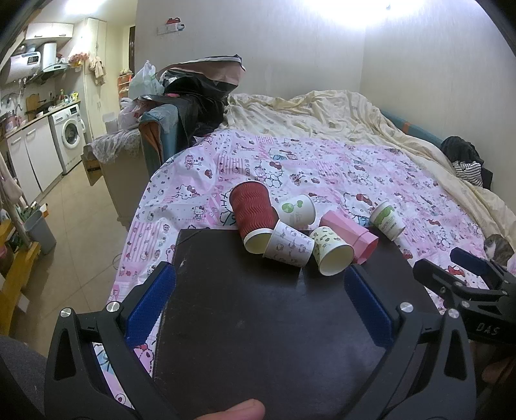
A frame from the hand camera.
Which way should the wrist shift in the image, left or right, to go from hovering above the red ribbed cup at (250, 202) to hovering above the white cartoon-print cup at (334, 254)?
1: right 2: left

1: right

Would a robot be mistaken if it reported that the white cartoon-print cup at (334, 254) appears right of the red ribbed cup at (250, 202) in the camera image?
1: yes 2: no

2: no

